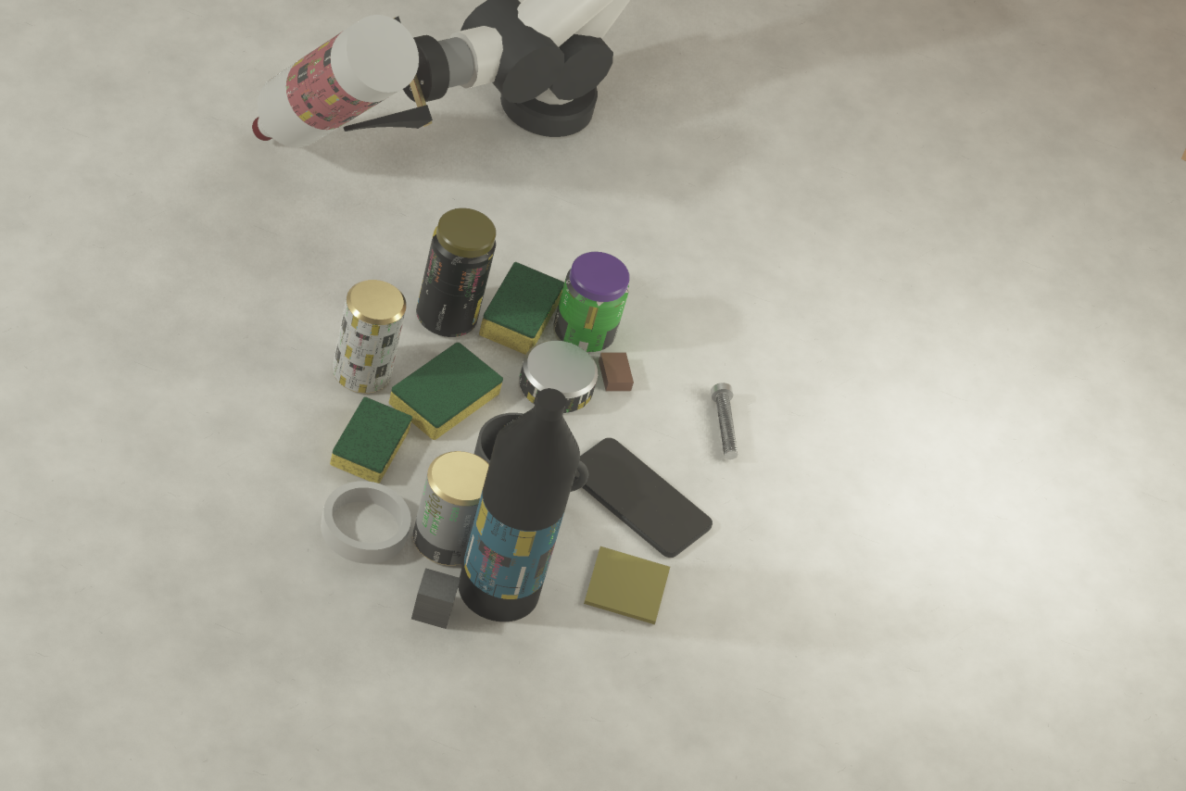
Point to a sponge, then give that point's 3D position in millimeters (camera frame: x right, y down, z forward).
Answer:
(371, 440), at (-241, 49, 3750)

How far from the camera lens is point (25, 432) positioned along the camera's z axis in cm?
369.9

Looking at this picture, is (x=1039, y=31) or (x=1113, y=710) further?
(x=1039, y=31)

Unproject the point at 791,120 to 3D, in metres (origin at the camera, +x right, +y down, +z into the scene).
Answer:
(0.244, -0.338, 4.250)

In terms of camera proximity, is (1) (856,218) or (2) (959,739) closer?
(2) (959,739)

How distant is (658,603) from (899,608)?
0.894 feet

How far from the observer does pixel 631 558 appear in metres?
3.738

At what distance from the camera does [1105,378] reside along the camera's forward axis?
406.2cm

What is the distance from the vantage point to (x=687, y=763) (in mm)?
3579

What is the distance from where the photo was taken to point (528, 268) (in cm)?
395.0

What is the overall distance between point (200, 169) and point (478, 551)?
67.8 cm

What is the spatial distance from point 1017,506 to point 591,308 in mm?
531

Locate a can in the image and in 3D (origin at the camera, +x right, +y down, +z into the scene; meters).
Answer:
(559, 372), at (-0.038, -0.025, 3.855)

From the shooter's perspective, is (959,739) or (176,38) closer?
(959,739)

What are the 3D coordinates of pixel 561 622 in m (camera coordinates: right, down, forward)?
(-0.034, 0.241, 3.668)

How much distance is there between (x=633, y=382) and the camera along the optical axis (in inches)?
153.32

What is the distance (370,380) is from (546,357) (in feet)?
0.667

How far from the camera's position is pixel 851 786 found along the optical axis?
3.600m

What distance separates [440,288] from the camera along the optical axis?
3845 mm
